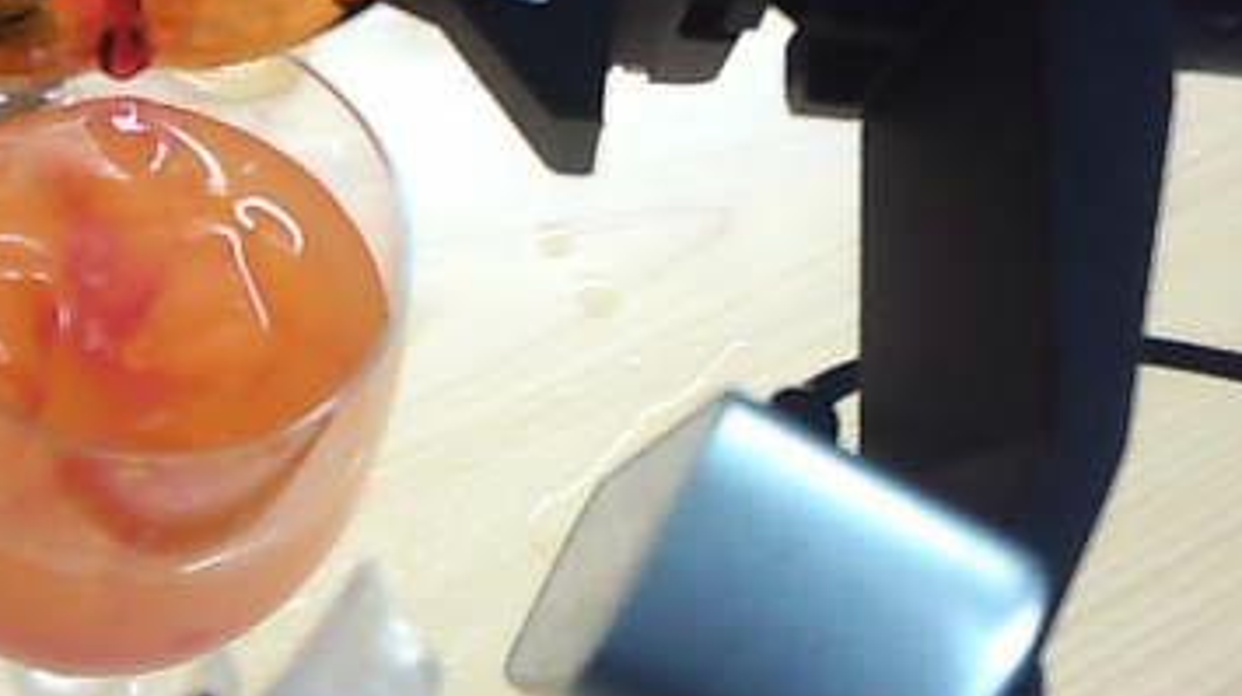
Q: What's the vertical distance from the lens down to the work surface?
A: roughly 0.369 m
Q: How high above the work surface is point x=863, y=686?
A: roughly 0.280 m
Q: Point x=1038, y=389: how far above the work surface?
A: roughly 0.278 m
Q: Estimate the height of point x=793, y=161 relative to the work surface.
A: roughly 0.000 m
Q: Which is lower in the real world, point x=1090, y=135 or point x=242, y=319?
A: point x=242, y=319
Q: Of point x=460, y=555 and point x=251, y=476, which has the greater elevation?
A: point x=251, y=476
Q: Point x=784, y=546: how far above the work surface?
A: roughly 0.281 m
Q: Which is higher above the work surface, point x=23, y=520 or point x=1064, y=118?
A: point x=1064, y=118
